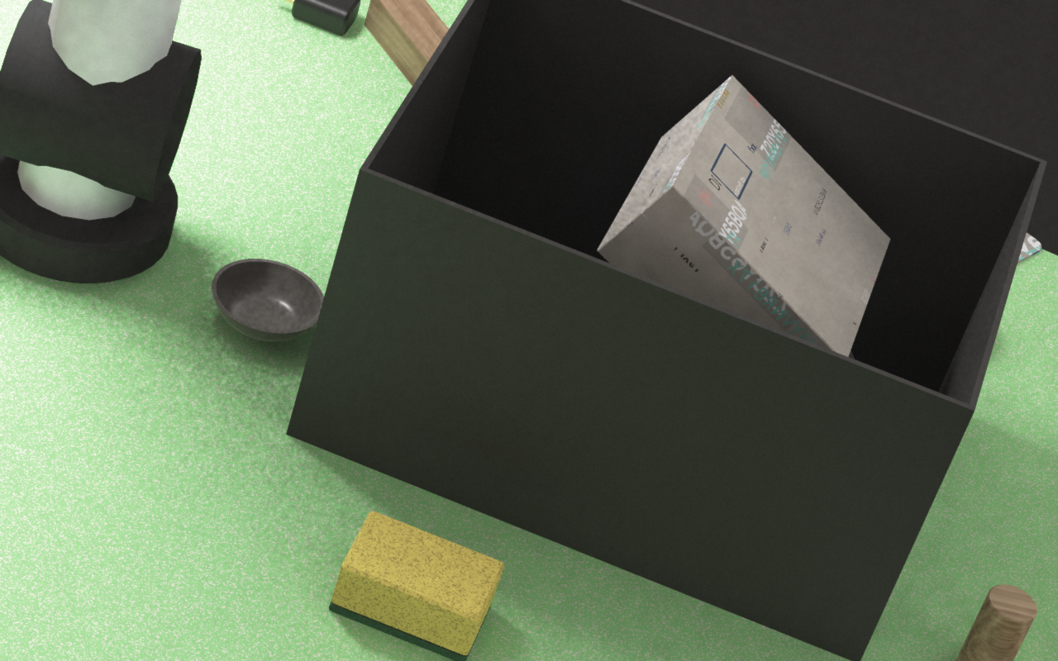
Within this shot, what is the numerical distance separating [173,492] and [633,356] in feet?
0.997

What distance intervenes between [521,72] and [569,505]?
347 mm

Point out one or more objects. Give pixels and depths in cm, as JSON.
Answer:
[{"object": "sponge", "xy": [416, 587], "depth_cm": 188.6}, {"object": "bowl", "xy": [266, 299], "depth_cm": 212.1}]

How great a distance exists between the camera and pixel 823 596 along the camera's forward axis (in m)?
1.974

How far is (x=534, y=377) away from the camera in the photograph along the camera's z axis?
6.371 ft

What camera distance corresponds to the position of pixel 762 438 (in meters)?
1.918

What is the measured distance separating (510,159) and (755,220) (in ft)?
0.926

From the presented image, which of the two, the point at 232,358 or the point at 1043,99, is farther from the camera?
the point at 1043,99

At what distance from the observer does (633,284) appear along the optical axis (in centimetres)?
188.2

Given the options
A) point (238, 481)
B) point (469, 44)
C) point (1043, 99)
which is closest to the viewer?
point (238, 481)

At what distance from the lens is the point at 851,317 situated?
2003 millimetres

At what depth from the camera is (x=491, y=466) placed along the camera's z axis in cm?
199.1

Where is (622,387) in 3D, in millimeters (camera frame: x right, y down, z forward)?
(58, 35, 1927)

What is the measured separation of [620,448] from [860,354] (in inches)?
13.02

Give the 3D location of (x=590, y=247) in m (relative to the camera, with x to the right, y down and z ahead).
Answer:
(0.044, -0.060, 2.240)

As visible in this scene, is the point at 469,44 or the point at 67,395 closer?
the point at 67,395

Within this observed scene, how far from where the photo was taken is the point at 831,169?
2147 millimetres

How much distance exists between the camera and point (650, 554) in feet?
6.544
